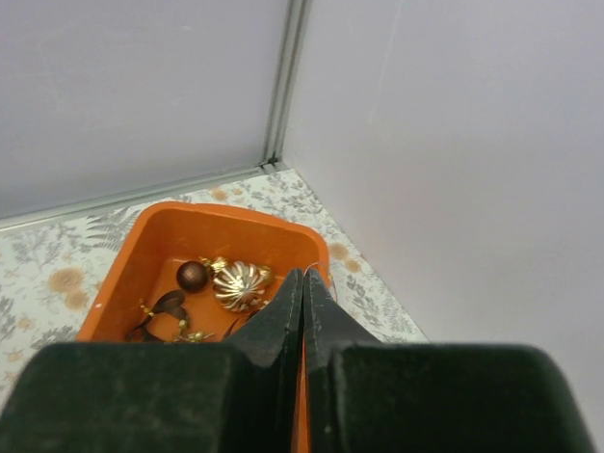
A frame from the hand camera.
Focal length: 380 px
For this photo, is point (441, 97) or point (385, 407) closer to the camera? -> point (385, 407)
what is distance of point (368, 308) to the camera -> 64.5 centimeters
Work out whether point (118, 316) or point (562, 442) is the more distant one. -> point (118, 316)
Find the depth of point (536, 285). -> 44.2 centimeters
